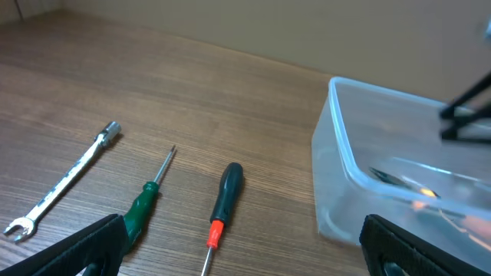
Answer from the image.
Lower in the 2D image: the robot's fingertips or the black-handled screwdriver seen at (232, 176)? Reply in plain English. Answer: In the 2D image, the robot's fingertips appear lower than the black-handled screwdriver seen at (232, 176).
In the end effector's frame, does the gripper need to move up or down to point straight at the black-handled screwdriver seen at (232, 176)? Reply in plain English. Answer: For pointing at the black-handled screwdriver seen at (232, 176), the required vertical shift in the gripper's frame is down.
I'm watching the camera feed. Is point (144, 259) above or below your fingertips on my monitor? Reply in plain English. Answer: Point (144, 259) appears below the fingertips in the photo.
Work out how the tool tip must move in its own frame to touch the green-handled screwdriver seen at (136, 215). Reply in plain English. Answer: Using the gripper's own axes, the move from the fingertips to the green-handled screwdriver seen at (136, 215) is 9.6 cm left, 8.6 cm down and 9.7 cm forward.
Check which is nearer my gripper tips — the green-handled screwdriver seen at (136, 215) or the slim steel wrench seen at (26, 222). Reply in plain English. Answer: The green-handled screwdriver.
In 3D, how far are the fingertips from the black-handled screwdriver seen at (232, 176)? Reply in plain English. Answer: About 17.4 cm from the black-handled screwdriver seen at (232, 176).
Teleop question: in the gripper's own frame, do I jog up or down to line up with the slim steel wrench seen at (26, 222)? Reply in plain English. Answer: In the tool frame, pointing straight at the slim steel wrench seen at (26, 222) requires the gripper to move down.
